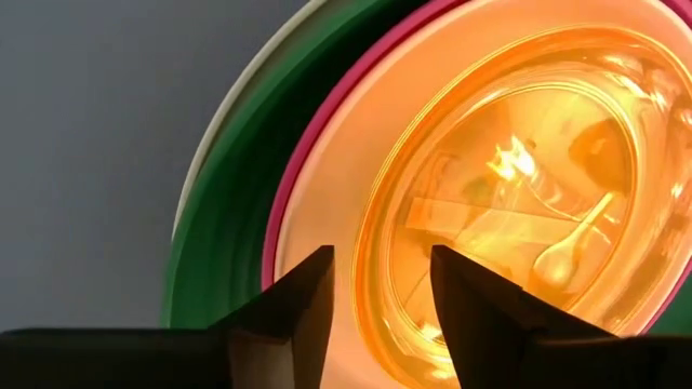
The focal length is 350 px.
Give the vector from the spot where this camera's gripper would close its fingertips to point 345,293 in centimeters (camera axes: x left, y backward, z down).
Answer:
(1.2, -2.3, 1.7)

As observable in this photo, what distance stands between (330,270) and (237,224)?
1.90 inches

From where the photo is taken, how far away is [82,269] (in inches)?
5.07

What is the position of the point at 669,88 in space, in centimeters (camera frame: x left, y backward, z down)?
(-12.5, -13.5, -4.3)

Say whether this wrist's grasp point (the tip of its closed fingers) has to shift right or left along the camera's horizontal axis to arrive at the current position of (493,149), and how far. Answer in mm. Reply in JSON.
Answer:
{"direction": "right", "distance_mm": 45}

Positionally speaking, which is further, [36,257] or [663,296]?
[663,296]

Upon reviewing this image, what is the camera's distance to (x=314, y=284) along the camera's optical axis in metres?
0.07

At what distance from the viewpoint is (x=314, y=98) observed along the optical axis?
113 millimetres

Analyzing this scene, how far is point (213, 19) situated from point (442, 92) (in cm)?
7.8

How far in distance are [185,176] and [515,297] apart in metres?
0.11

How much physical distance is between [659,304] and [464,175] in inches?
4.88

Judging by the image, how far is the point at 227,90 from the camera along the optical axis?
0.12 meters

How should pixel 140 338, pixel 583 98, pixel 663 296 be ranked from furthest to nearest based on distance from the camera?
pixel 663 296 → pixel 583 98 → pixel 140 338

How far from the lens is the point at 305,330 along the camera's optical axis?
0.211ft

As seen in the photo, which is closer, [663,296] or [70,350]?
[70,350]

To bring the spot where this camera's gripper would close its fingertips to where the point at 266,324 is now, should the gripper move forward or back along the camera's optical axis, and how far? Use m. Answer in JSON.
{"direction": "back", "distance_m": 0.051}

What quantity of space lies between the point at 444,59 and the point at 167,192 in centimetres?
10.7

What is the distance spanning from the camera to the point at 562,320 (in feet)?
0.20

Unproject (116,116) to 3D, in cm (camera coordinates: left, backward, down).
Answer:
(7.6, -11.3, -2.7)

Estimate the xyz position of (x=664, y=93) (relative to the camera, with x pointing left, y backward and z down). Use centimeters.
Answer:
(-12.4, -13.7, -4.1)

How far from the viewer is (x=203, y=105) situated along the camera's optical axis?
119mm

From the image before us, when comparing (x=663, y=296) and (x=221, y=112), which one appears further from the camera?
(x=663, y=296)

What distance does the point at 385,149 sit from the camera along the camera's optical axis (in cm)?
11.9

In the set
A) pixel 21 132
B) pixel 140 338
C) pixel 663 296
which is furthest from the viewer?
pixel 663 296

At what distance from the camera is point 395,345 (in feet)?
0.48

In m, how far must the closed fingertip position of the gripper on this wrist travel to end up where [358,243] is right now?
0.02

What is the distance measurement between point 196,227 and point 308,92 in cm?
5.9
